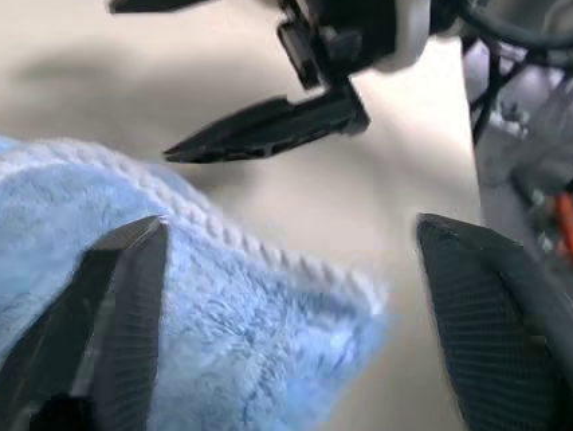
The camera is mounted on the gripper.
Input: Please compare pixel 503,318 and pixel 200,328 and say which is nearer to the camera.
A) pixel 200,328
B) pixel 503,318
Output: B
Input: Let me know whether pixel 434,26 is farther from the camera than 5 inches.
A) Yes
B) No
Output: A
Input: distance from camera to pixel 409,31?
A) 5.7 inches
B) 11.9 inches
C) 8.3 inches
Output: C
Input: Nearer to camera: pixel 442,106, or pixel 75,65?
A) pixel 75,65
B) pixel 442,106
Output: A
Input: Quick sanity check: pixel 132,430 more than 5 inches out from the camera?
A) Yes
B) No
Output: B
